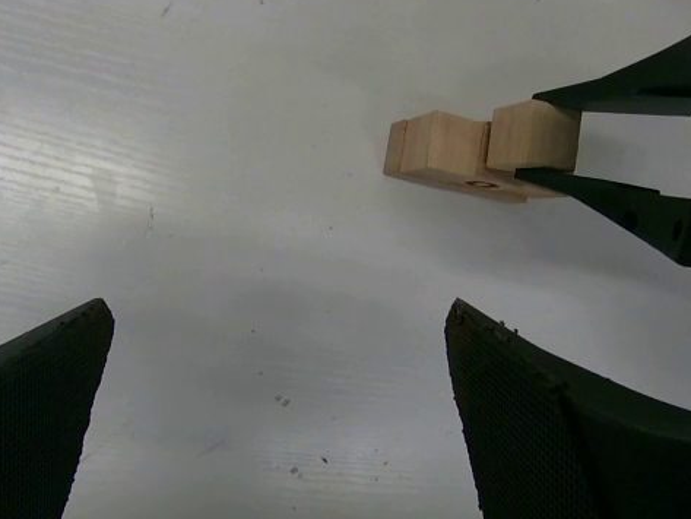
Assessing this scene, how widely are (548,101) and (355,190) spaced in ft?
0.352

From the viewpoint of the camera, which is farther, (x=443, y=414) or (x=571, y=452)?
(x=443, y=414)

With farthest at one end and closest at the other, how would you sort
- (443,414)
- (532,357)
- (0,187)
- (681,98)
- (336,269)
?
(443,414) > (336,269) > (0,187) > (681,98) > (532,357)

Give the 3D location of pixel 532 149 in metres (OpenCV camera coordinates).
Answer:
(0.086, -0.051, 0.271)

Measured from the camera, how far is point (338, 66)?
0.312 meters

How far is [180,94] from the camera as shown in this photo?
0.282 metres

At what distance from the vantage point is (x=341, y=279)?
0.321 metres

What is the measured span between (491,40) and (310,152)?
13.5 centimetres

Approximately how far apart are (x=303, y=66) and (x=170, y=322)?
0.152 meters

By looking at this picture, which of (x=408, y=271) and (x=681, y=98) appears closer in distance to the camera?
(x=681, y=98)

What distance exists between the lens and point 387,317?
0.333 metres

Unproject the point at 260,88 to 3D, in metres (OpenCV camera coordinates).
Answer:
(-0.045, -0.090, 0.297)

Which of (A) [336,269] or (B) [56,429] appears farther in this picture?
(A) [336,269]

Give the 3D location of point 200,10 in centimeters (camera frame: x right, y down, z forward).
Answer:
(-7.3, -12.6, 28.3)

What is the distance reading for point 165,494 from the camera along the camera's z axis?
0.957 ft

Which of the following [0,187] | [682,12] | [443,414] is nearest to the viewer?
[0,187]

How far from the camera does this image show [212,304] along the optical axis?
29.4cm

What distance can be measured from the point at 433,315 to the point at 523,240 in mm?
77

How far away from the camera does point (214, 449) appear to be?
0.983ft

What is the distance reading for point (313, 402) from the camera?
319 mm

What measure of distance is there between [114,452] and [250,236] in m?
0.129

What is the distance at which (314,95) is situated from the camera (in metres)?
0.308

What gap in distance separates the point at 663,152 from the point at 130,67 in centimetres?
34.9
